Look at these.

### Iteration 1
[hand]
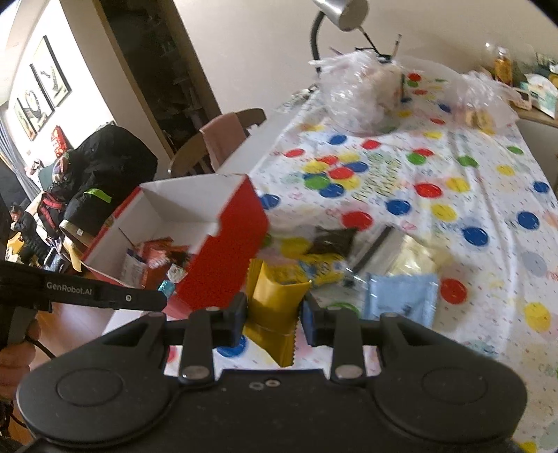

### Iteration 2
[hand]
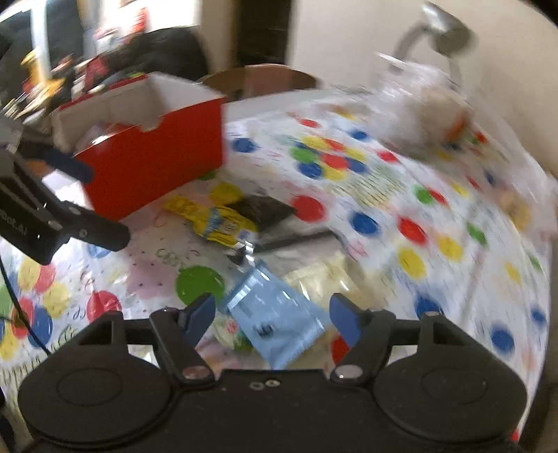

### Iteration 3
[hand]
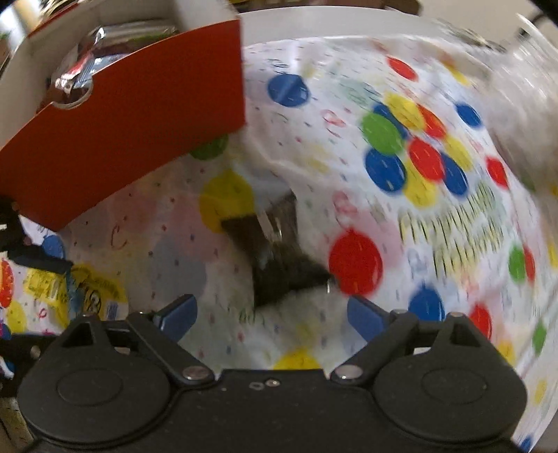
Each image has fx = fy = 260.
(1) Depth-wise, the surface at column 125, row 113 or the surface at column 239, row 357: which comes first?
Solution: The surface at column 125, row 113 is in front.
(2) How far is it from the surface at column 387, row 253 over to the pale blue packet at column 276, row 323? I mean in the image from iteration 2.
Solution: Roughly 16.8 cm in a straight line.
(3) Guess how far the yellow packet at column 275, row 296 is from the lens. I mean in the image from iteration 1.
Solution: Estimated at 12.4 cm.
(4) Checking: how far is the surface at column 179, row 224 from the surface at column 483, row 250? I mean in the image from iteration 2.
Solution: roughly 43.5 cm
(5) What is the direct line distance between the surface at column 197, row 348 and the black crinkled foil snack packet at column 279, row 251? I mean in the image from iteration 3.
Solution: ~8.7 cm
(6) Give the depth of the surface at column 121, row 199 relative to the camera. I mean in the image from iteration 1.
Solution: That's 160.9 cm.
